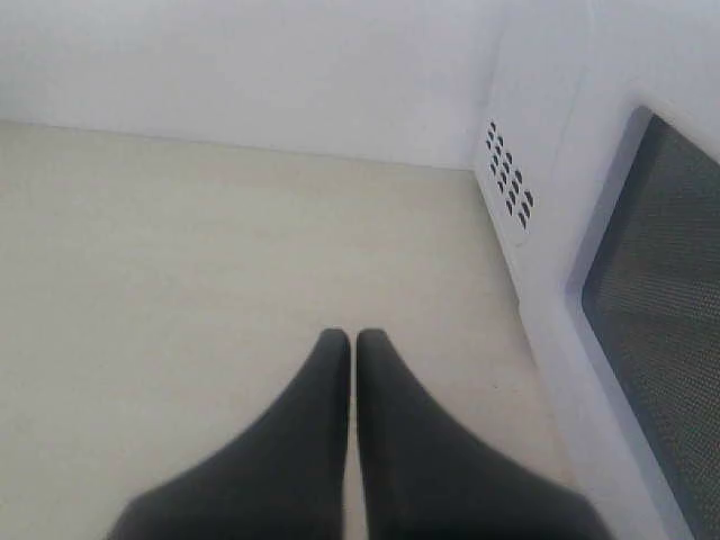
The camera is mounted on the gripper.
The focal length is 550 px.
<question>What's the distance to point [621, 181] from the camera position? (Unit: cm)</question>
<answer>31.3</answer>
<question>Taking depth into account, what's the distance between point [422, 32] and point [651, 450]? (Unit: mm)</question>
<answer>451</answer>
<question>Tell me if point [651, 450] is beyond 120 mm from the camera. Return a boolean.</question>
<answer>true</answer>
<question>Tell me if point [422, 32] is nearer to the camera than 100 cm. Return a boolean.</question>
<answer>true</answer>
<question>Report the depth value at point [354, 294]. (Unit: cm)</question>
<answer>45.0</answer>
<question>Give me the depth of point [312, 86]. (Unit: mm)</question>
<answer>613</answer>
